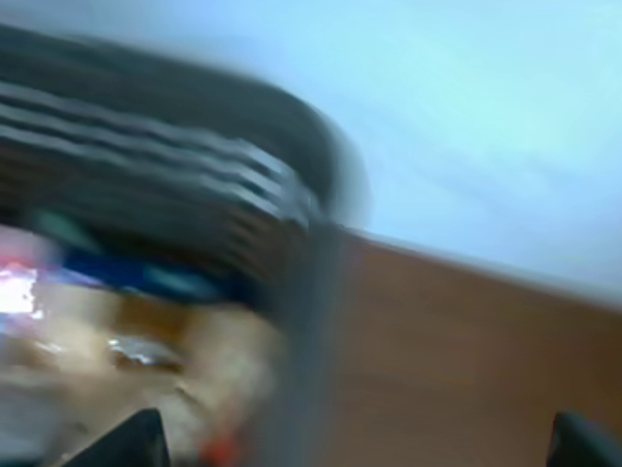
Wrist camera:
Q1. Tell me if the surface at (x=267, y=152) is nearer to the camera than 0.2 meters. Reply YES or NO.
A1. NO.

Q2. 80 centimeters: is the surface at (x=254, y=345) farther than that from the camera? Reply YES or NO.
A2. NO.

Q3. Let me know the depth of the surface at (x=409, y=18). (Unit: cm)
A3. Maybe 35.6 centimeters.

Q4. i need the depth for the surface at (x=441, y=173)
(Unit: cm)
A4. Roughly 49.9 centimeters.

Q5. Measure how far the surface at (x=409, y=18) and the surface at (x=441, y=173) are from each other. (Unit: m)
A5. The distance is about 0.176 meters.

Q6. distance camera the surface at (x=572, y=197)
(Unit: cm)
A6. Maybe 48.6 centimeters.

